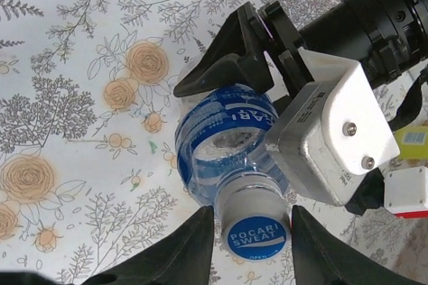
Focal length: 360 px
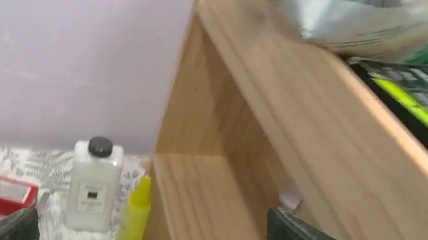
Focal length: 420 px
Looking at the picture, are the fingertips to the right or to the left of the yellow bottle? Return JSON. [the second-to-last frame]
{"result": "left"}
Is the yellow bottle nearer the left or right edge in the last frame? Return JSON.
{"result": "left"}
